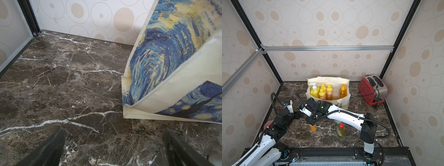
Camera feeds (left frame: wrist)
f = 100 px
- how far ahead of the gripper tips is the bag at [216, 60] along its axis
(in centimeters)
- Approx. 4.6 centimeters
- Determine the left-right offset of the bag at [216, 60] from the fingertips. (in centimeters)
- Right: 11.8 centimeters
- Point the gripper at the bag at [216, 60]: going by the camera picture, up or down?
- Up
